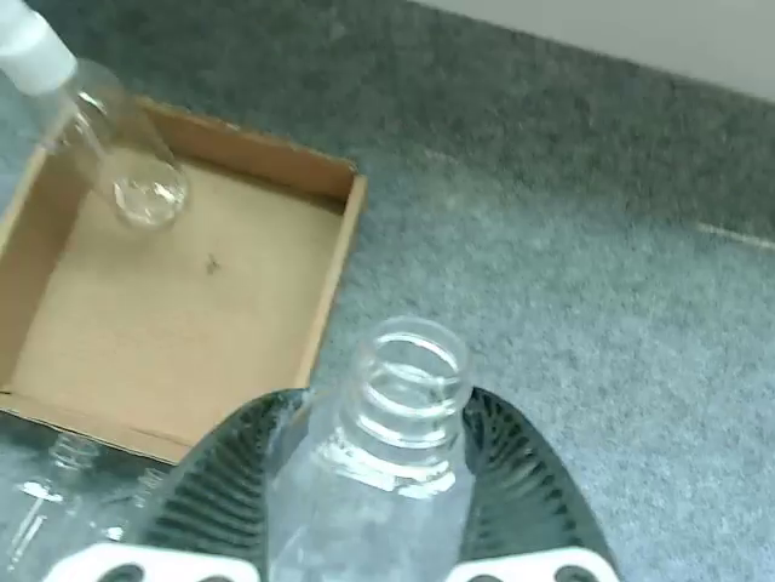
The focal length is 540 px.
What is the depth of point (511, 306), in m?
0.307
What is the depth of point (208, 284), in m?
0.296
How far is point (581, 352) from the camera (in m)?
0.304
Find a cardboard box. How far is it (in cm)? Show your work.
Pixel: (138, 336)
Opposite edges: (112, 442), (210, 118)
Span in the image = √((210 - 112)² + (442 - 118)²) = 338 px
Real span ≈ 16.3 cm
Depth = focal length · real span / span in the image = 540 · 16.3 / 338 = 26.0 cm
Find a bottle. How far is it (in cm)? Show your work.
Pixel: (92, 121)
Opposite edges: (45, 143), (122, 84)
Span in the image = √((122 - 45)² + (143 - 84)²) = 97 px
Real span ≈ 3.9 cm
Depth = focal length · real span / span in the image = 540 · 3.9 / 97 = 21.7 cm
